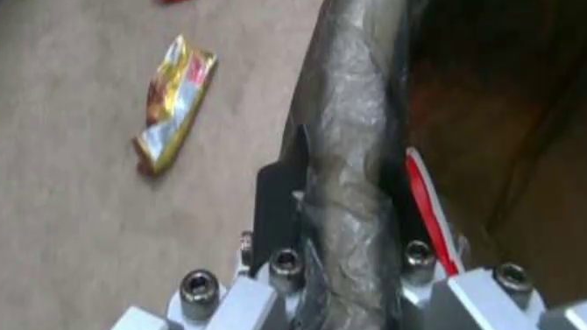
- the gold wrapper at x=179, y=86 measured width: 0.07 m.
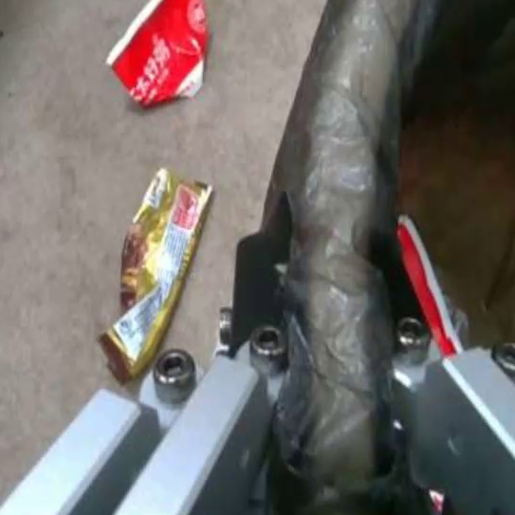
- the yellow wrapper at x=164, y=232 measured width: 0.06 m.
